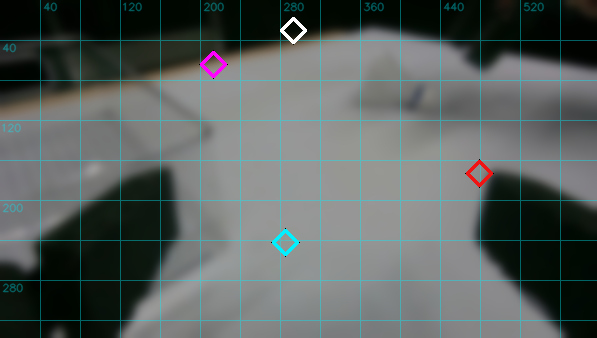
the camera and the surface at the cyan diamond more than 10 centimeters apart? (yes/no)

Yes

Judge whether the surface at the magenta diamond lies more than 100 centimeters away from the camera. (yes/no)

No

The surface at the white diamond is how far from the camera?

169.5 centimeters

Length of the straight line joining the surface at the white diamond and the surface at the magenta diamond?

133.6 centimeters

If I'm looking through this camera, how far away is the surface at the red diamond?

24.8 centimeters

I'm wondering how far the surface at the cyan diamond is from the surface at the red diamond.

17.2 centimeters

